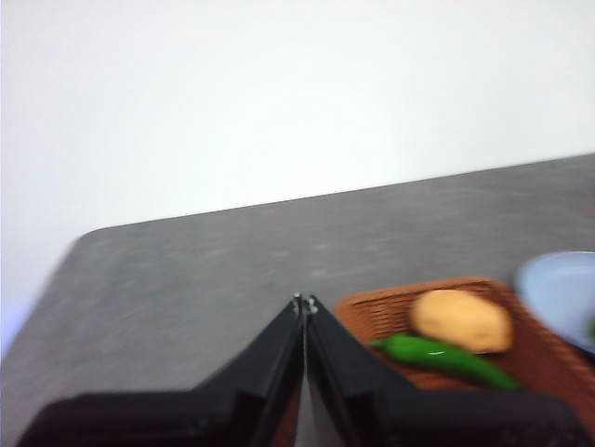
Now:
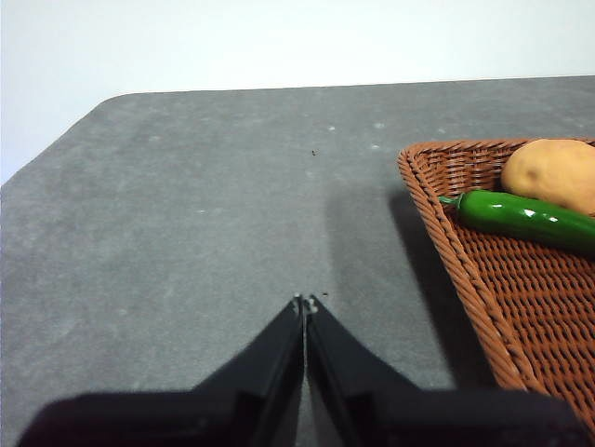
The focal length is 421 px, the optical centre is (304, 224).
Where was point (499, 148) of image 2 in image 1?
[413, 293]
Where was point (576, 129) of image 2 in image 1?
[481, 236]
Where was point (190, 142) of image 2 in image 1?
[161, 285]
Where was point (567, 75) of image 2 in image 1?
[472, 171]
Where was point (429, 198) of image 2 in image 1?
hidden
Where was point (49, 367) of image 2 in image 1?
out of view
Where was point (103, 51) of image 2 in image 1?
[71, 198]
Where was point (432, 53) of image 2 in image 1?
[359, 167]
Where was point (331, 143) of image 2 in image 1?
[283, 273]
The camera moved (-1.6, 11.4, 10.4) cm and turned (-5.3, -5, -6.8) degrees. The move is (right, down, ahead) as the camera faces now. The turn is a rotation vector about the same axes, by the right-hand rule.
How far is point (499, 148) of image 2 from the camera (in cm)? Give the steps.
Match in image 1: (413, 293)
Lens distortion: small
Corrected for the turn = (413, 293) rotated by (5.3, 5, 6.8) degrees = (445, 270)
Shift in y = 270 - 148 = 122 px
Pixels from centre = 270 - 224 = 46 px
Depth = (focal length × move down - pixels from centre × move ahead) / shift = (421 × 11.4 - 46 × 10.4) / 122 = (4799.4 - 478.4) / 122 = 4321 / 122 = 35.4 cm
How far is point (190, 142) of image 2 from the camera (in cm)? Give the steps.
Match in image 1: (161, 285)
Lens distortion: small
Corrected for the turn = (161, 285) rotated by (5.3, 5, 6.8) degrees = (198, 230)
Shift in y = 230 - 142 = 88 px
Pixels from centre = 230 - 224 = 6 px
Depth = (focal length × move down - pixels from centre × move ahead) / shift = (421 × 11.4 - 6 × 10.4) / 88 = (4799.4 - 62.4) / 88 = 4737 / 88 = 53.8 cm
